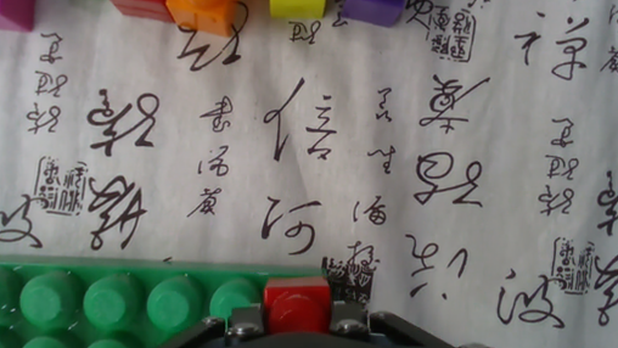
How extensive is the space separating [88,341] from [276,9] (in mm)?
208

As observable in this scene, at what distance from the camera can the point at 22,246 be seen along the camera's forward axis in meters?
0.312

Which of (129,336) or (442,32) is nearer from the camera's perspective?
(129,336)

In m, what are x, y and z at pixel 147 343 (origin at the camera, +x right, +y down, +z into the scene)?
(-0.085, 0.089, 0.293)

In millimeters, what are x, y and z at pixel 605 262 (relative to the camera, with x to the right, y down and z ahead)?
(176, 52, 331)

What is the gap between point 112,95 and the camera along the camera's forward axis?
1.037ft

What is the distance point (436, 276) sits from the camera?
0.325 metres

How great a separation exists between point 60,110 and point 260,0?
0.132m

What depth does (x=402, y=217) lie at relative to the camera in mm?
324

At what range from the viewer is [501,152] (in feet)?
1.079

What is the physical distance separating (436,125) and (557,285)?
118mm

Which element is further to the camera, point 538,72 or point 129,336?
point 538,72

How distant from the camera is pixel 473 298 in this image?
326mm

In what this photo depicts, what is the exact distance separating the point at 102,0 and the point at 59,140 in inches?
3.33

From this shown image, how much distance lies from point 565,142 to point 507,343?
0.405 ft

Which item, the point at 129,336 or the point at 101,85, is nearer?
the point at 129,336

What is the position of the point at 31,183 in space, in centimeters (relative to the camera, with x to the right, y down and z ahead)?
(-15.8, 0.5, 31.3)

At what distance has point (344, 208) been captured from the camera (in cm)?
32.2

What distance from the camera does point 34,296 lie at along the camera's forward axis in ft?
0.899

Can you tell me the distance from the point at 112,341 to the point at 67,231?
0.235ft

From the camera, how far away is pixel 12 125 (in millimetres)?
314
